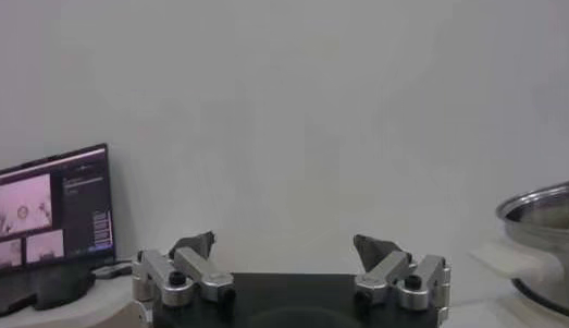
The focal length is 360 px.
more distant of the surface at (510, 71) / the steamer @ (563, 250): the surface at (510, 71)
the surface at (170, 181) camera depth: 0.769 m
sensor-to-surface at (518, 10) distance: 0.649 m
depth order the surface at (492, 268) vs the surface at (374, 65) - farther: the surface at (374, 65)
the surface at (505, 322) depth value: 0.353 m
depth of the surface at (388, 9): 0.692 m
dist the steamer @ (563, 250) to the surface at (170, 181): 0.668 m
